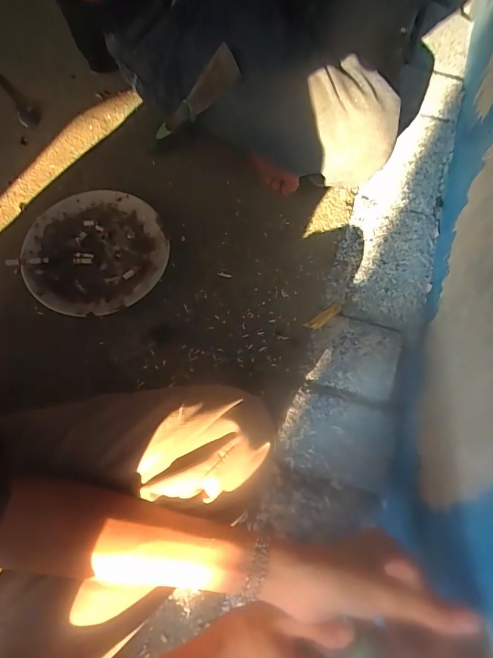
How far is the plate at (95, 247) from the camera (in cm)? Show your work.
Edge pixels: (19, 253), (170, 253)
Actual size parallel to the image plane ≈ 20.9 cm
Apparent size = 170 - 19 = 151 px
Focal length ≈ 390 px
Distance = focal length × actual size / apparent size = 390 × 20.9 / 151 = 54.0 cm
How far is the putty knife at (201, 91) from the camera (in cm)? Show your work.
Edge pixels: (227, 45), (157, 140)
Actual size parallel to the image plane ≈ 16.3 cm
Apparent size = √((227 - 157)² + (140 - 45)²) = 118 px
Distance = focal length × actual size / apparent size = 390 × 16.3 / 118 = 53.9 cm
